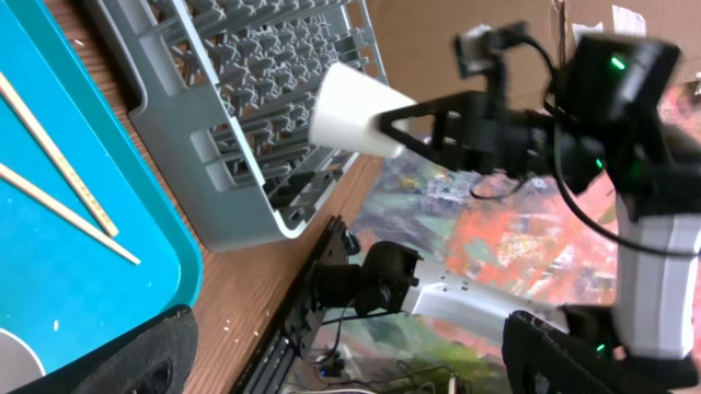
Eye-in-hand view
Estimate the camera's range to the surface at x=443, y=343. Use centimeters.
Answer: About 105.7 cm
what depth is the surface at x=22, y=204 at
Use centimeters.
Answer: About 24.5 cm
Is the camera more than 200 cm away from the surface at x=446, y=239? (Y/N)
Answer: N
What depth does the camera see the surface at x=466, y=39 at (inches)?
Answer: About 12.2 in
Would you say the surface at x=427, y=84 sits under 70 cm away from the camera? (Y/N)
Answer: N
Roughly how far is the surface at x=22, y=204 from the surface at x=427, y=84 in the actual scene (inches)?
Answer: About 30.6 in
